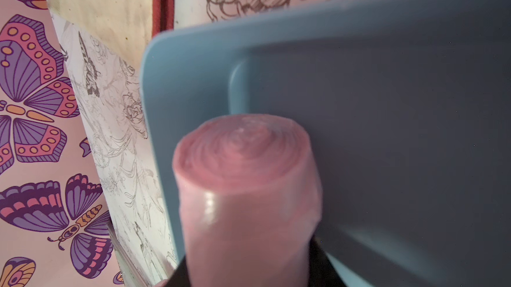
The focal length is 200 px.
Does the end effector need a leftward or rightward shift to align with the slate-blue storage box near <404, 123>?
right
